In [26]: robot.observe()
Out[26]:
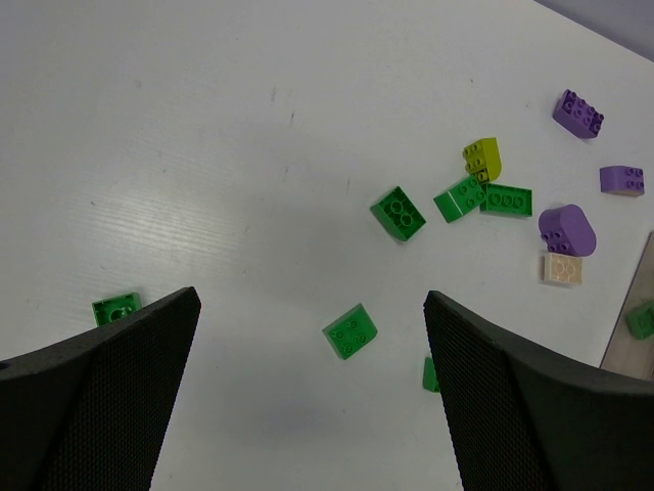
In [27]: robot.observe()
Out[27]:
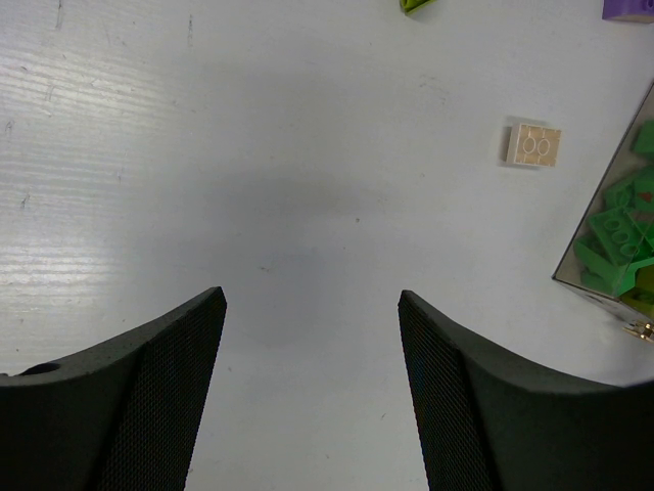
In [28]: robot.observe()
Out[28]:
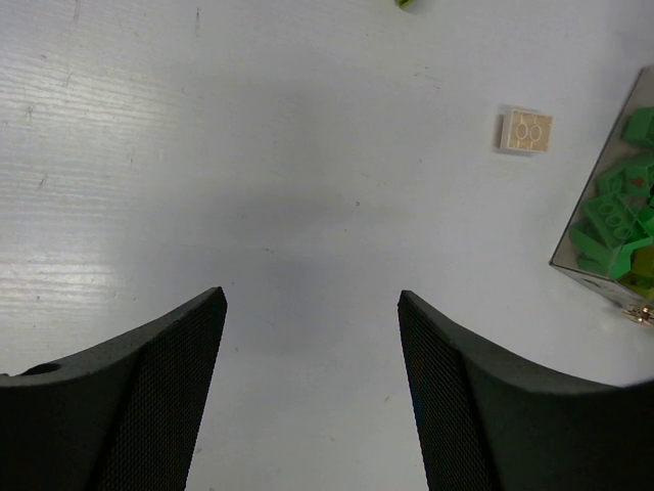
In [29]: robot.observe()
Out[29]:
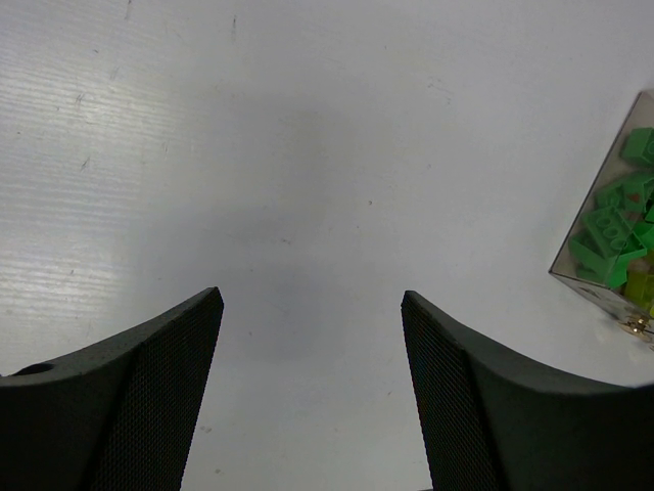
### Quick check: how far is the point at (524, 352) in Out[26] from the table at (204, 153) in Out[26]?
Approximately 33.7 cm.

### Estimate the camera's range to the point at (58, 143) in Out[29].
Somewhere near 24.4 cm.

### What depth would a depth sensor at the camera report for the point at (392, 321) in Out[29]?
Looks like 35.5 cm.

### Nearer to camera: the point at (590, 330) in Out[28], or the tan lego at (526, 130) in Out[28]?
The tan lego at (526, 130) in Out[28].

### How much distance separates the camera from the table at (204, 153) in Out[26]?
Around 36.7 cm.

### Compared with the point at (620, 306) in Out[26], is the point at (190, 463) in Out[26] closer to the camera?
Yes.

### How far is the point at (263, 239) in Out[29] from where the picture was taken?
The point at (263, 239) in Out[29] sits about 30.0 cm away.

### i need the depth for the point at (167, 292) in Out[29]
The point at (167, 292) in Out[29] sits about 28.2 cm away.

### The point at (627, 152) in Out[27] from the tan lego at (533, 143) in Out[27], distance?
That's roughly 13.4 cm.

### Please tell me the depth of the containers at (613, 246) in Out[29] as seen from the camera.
I'd say 37.3 cm.

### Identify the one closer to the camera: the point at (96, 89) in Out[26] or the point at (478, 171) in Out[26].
Should be the point at (96, 89) in Out[26].

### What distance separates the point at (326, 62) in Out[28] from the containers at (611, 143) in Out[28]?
It's about 30.4 cm.

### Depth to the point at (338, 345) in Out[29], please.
Maybe 34.0 cm.

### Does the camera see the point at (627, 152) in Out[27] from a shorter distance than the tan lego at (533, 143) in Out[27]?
No.

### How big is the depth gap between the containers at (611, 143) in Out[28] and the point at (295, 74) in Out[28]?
Looks like 12.0 cm.

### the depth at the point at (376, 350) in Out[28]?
34.0 cm, roughly.

